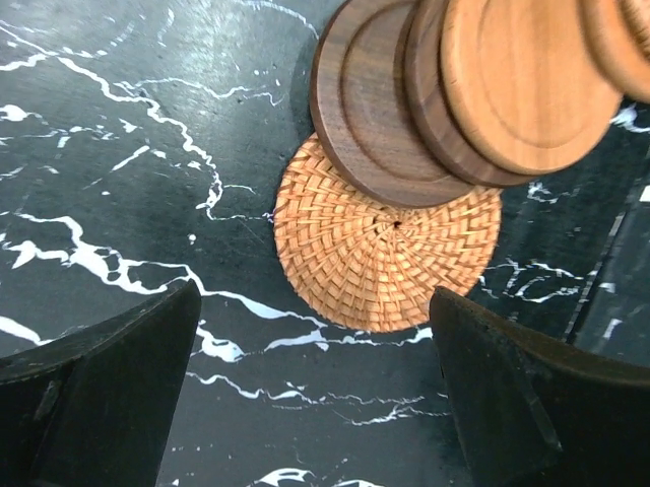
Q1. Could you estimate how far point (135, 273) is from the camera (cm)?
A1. 17.7

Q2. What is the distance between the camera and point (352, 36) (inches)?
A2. 5.8

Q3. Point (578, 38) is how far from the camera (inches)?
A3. 6.1

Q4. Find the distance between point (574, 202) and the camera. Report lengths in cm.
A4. 19.9

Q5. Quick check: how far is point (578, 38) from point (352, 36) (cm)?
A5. 9.0

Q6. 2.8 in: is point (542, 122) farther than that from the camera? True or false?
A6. True.

